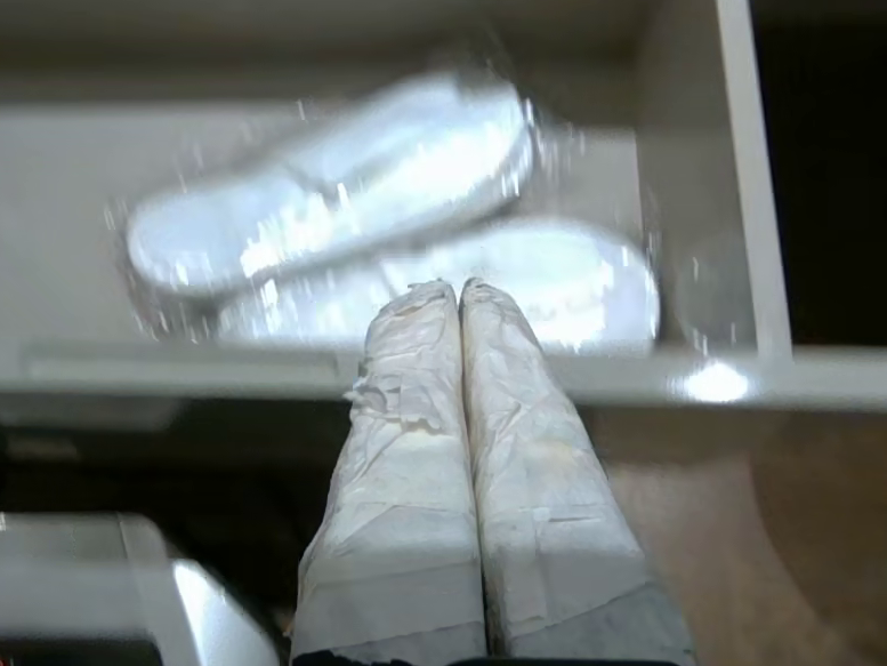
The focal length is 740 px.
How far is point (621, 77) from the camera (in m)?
0.536
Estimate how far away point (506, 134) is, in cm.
46.9
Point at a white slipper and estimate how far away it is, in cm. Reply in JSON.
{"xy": [417, 163], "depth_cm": 47.1}
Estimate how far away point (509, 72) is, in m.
0.504
